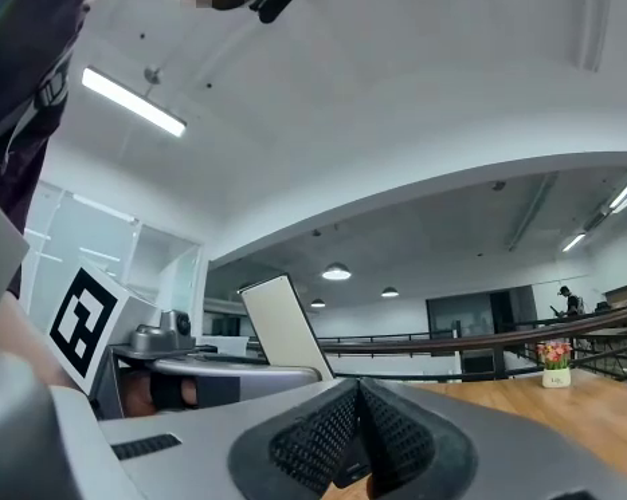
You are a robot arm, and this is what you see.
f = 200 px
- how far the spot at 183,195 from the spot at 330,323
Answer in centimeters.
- 594cm
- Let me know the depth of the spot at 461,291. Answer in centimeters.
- 503cm
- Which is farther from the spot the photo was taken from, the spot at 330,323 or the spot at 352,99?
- The spot at 330,323
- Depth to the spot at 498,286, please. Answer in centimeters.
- 440cm
